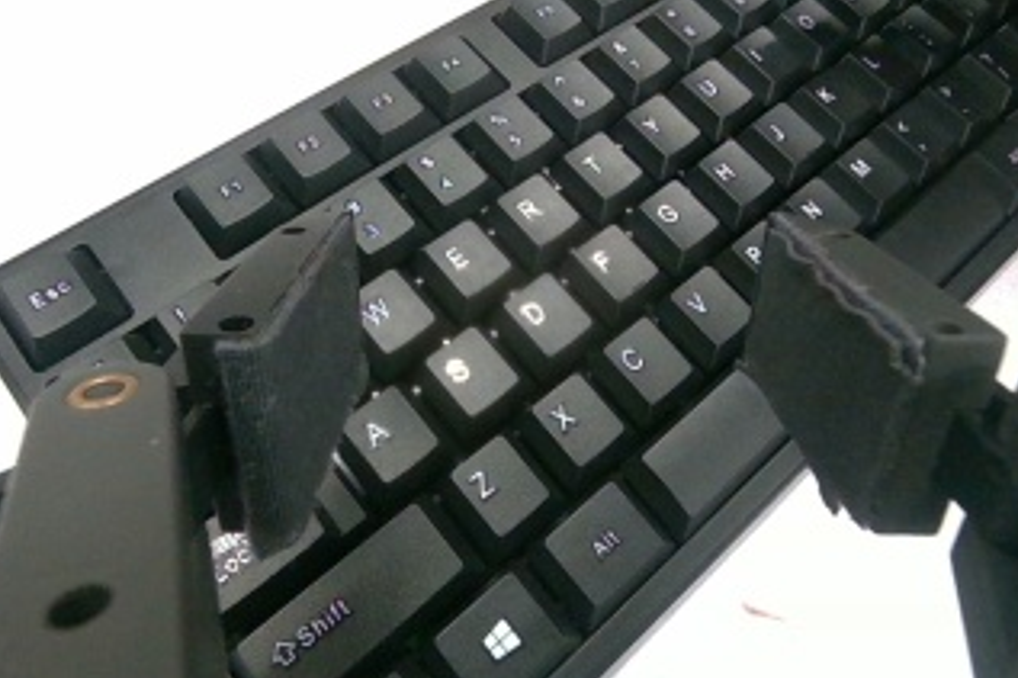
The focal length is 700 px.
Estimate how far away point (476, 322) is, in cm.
13.8
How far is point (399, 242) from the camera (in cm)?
14.0
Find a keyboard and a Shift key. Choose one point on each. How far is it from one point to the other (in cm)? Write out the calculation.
Keyboard: at (682, 94), depth ≈ 16.5 cm
Shift key: at (319, 644), depth ≈ 10.9 cm
Gap in the image plane ≈ 12.7 cm
Depth gap = 16.5 - 10.9 = 5.6 cm
Total distance = sqrt(gap in the image plane^2 + depth gap^2) = sqrt(12.7^2 + 5.6^2) = 13.9 cm
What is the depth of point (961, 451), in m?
0.072
